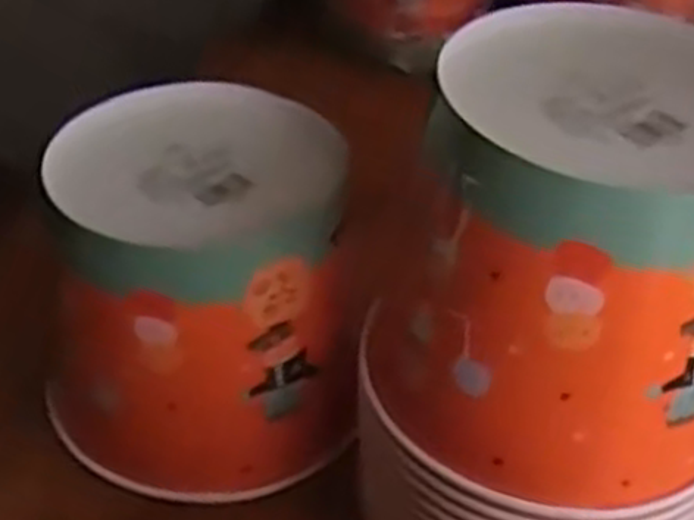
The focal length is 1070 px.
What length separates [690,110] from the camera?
0.376 m

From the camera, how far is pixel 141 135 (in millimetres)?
485

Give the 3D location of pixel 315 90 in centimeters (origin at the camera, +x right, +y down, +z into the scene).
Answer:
(-2.4, -13.0, 82.2)

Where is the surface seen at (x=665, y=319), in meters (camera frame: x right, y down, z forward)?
(0.104, 0.020, 0.345)

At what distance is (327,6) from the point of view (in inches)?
31.45

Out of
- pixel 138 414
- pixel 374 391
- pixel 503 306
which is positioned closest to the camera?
pixel 503 306

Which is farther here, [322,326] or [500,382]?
[322,326]

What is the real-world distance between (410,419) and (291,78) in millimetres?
472

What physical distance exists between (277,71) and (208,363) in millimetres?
427

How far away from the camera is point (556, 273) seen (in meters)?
0.341

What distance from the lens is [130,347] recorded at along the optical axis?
451 millimetres

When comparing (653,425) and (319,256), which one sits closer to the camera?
(653,425)

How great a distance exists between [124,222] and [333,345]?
0.105 m

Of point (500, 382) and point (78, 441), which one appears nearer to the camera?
point (500, 382)

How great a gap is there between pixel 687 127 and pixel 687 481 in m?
0.136

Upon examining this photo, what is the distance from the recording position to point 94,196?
0.457 meters

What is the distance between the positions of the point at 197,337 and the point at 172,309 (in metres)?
0.016

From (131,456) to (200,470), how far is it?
0.033 metres

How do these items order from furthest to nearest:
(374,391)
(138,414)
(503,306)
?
(138,414)
(374,391)
(503,306)

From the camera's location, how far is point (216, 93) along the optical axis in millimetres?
498

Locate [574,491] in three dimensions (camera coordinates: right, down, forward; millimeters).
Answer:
(84, 85, 387)

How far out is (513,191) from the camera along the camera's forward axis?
340 mm

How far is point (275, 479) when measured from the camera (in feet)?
1.602
